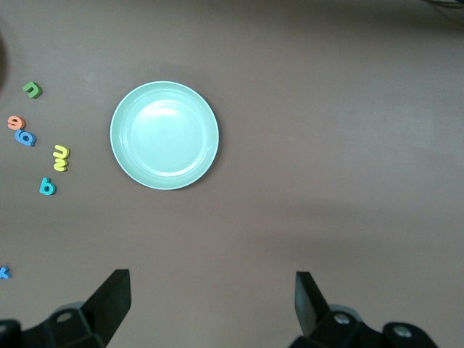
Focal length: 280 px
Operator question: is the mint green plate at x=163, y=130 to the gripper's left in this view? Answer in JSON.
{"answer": true}

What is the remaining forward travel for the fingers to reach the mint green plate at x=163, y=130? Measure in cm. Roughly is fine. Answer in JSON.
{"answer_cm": 39}

